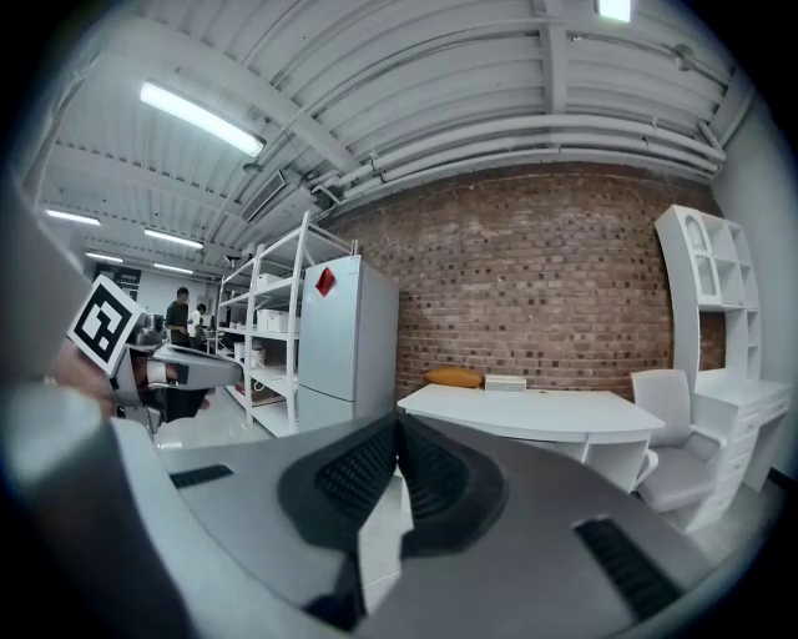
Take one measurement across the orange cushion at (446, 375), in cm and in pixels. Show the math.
Physical size ~ 36.8 cm
Endpoints: (425, 373), (481, 380)
Apparent size = sqrt((481 - 425)**2 + (380 - 373)**2) = 56 px
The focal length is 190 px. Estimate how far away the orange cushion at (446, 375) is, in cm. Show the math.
Distance = focal length * physical size / apparent size = 190 * 36.8 / 56 = 124.9 cm
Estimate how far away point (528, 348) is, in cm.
113.0
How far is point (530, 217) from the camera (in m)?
1.170
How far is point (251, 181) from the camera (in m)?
1.710
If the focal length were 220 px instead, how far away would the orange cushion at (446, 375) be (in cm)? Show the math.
Distance = focal length * physical size / apparent size = 220 * 36.8 / 56 = 144.6 cm
